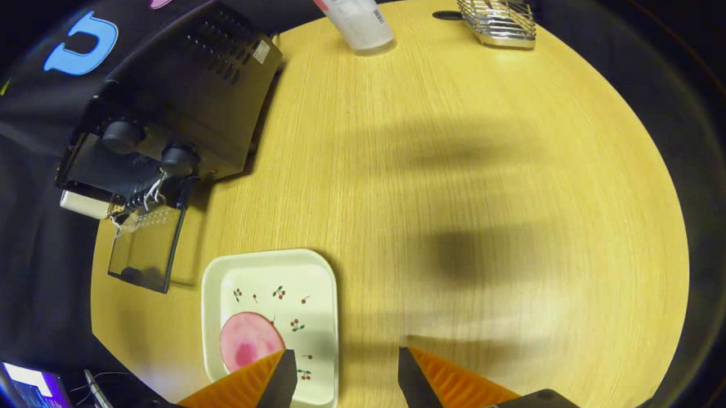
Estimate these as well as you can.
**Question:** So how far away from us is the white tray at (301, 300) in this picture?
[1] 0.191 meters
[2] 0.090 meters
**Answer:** 1

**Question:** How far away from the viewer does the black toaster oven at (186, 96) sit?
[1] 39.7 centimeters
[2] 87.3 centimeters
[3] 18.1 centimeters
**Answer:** 3

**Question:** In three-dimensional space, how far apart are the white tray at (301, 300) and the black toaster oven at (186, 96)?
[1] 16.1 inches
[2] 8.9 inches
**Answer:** 2

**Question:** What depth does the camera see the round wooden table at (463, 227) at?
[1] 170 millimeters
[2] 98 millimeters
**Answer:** 1

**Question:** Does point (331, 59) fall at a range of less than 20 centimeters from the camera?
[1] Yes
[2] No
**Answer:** 2

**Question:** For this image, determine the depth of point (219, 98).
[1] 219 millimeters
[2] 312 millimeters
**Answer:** 1

